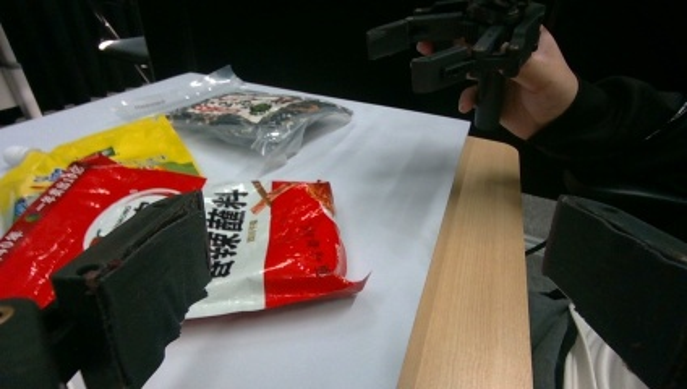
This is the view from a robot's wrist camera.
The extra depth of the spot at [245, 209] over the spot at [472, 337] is 5 cm.
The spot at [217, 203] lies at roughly 28 cm from the camera.
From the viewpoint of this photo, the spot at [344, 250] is 25 cm away.
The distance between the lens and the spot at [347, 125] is 48 cm.
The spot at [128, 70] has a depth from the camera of 216 cm.
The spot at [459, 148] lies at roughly 44 cm from the camera.
